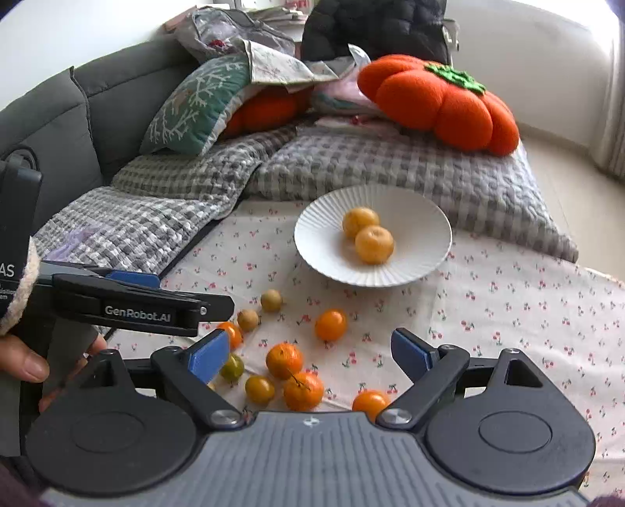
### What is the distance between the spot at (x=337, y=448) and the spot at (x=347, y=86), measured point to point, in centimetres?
75.4 cm.

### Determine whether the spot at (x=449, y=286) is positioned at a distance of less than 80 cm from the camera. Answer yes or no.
Yes.

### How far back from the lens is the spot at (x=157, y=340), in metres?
0.342 m.

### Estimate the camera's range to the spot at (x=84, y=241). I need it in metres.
0.423 m.

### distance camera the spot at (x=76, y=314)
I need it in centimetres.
10.4 cm.

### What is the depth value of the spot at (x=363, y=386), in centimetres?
27.0 cm.

